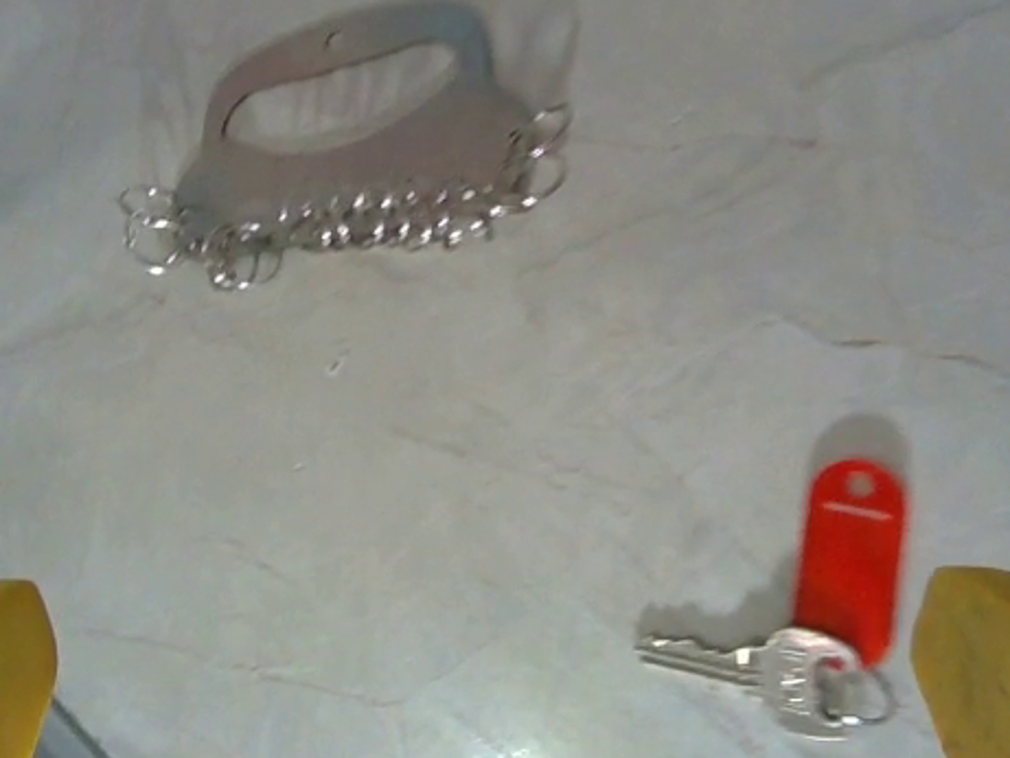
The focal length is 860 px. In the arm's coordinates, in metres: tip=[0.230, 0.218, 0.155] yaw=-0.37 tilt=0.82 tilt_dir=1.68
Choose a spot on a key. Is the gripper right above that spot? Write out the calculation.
Key: at (846, 561)
Spot straight below the gripper: (731, 558)
Gap right in the image ≈ 0.027 m
Gap up in the image ≈ -0.001 m
Image right, in the arm's axes = (cos(yaw), sin(yaw)) = (cos(-0.37), sin(-0.37)) = (0.932, -0.362)
Image up, in the arm's axes = (-sin(yaw), cos(yaw)) = (0.362, 0.932)
Move = gap right × image right + gap up × image up = 0.027 × (0.932, -0.362) + (-0.001) × (0.362, 0.932) = (0.025, -0.011) m
Goal = tip + move = (0.230, 0.218) + (0.025, -0.011) = (0.255, 0.207) m
Distance to move = √(0.025² + (-0.011)²) = 0.027 m
Lined up (within 0.02 m)? 0.027 ≥ 0.02, so no
